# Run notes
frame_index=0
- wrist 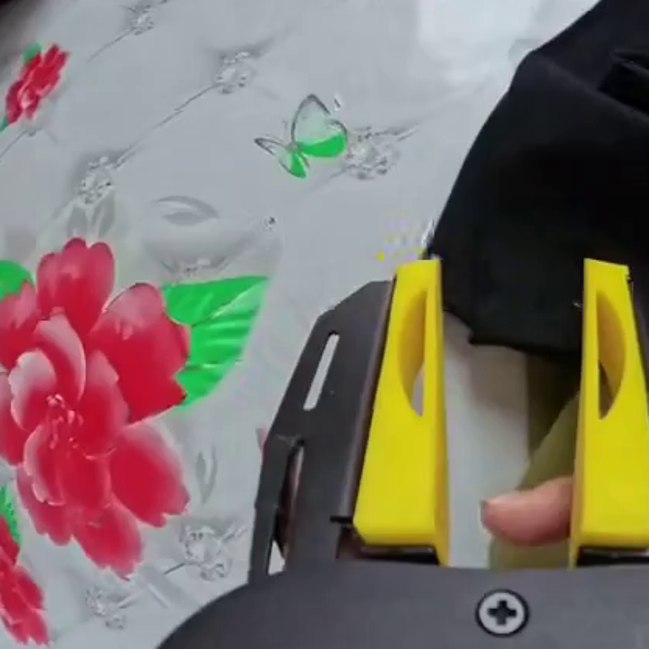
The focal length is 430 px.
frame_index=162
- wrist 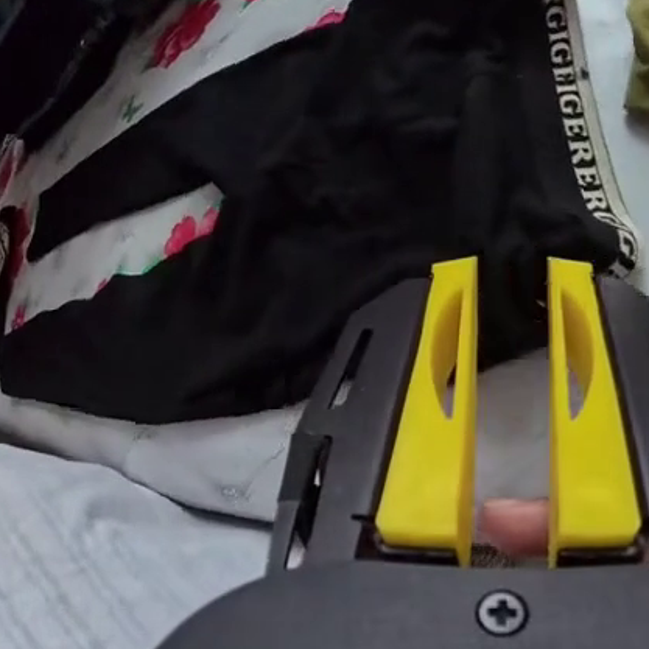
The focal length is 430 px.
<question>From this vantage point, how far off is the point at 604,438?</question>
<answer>6.2cm.</answer>
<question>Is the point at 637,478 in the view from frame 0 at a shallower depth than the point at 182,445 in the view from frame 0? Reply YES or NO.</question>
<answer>YES.</answer>
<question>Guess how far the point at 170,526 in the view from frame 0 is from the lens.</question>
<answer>21.9cm.</answer>
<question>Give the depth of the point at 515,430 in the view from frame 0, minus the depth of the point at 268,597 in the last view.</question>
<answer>11.6cm.</answer>
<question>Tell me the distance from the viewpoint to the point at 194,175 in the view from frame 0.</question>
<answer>23.2cm.</answer>
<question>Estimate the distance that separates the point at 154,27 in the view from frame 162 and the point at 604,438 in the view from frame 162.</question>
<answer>78.3cm.</answer>
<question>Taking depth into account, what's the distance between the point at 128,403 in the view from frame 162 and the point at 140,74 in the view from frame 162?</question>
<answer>45.7cm.</answer>
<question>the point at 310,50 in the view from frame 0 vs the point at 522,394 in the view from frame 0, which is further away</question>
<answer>The point at 310,50 in the view from frame 0.</answer>
